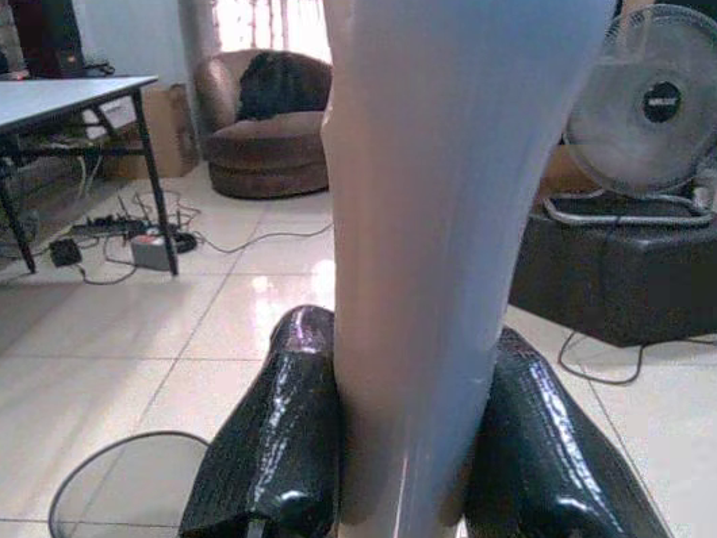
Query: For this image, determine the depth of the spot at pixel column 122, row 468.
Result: 0.787 m.
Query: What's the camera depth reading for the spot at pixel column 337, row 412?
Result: 0.069 m.
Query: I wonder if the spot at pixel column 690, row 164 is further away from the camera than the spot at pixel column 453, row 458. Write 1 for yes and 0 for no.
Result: 1
